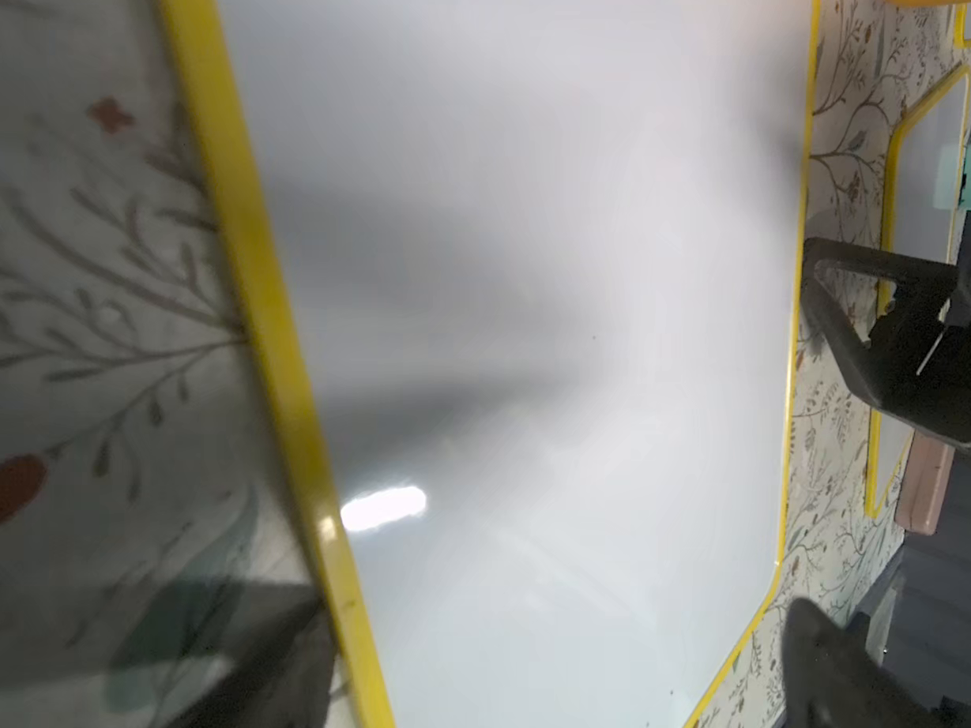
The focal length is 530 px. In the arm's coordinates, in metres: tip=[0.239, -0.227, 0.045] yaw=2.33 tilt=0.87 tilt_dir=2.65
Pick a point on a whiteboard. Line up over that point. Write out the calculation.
Whiteboard: pixel (520, 39)
Spot straight below the gripper: (449, 553)
Error right in the picture ≈ 0.021 m
Error up in the picture ≈ 0.099 m
Picture right, in the arm's axes = (cos(yaw), sin(yaw)) = (cos(2.33), sin(2.33)) = (-0.688, 0.725)
Picture up, in the arm's axes = (-sin(yaw), cos(yaw)) = (-0.725, -0.688)
Move = error right × picture right + error up × picture up = 0.021 × (-0.688, 0.725) + 0.099 × (-0.725, -0.688) = (-0.086, -0.053) m
New position = tip + move = (0.239, -0.227) + (-0.086, -0.053) = (0.153, -0.280) m
Length of the move = √((-0.086)² + (-0.053)²) = 0.101 m
Lined up to begin with (within 0.02 m)? 0.101 ≥ 0.02, so no
